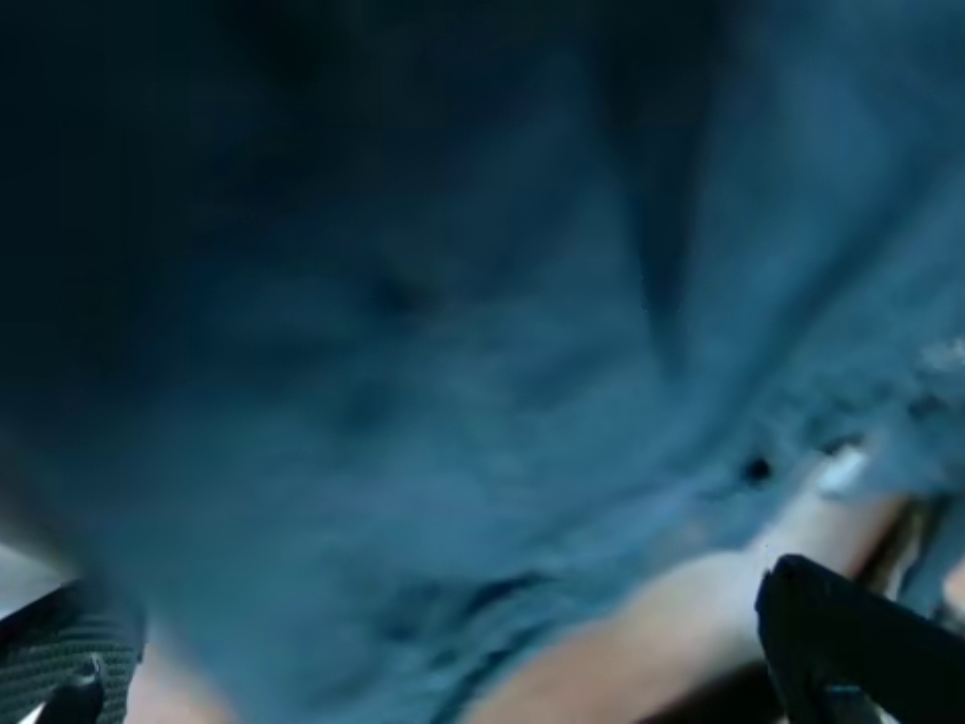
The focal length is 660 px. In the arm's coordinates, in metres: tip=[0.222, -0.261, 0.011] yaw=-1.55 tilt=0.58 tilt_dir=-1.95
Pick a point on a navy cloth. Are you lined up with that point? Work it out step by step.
Navy cloth: pixel (417, 290)
Spot straight below the gripper: (370, 481)
Offset right in the picture ≈ 0.011 m
Offset up in the picture ≈ 0.035 m
Picture right, in the arm's axes = (cos(yaw), sin(yaw)) = (cos(-1.55), sin(-1.55)) = (0.021, -1.000)
Picture up, in the arm's axes = (-sin(yaw), cos(yaw)) = (1.000, 0.021)
Move = offset right · picture right + offset up · picture up = 0.011 · (0.021, -1.000) + 0.035 · (1.000, 0.021) = (0.035, -0.010) m
Goal = tip + move = (0.222, -0.261) + (0.035, -0.010) = (0.257, -0.271) m
Distance to move = √(0.035² + (-0.010)²) = 0.036 m
Lined up (within 0.02 m)? 0.036 ≥ 0.02, so no
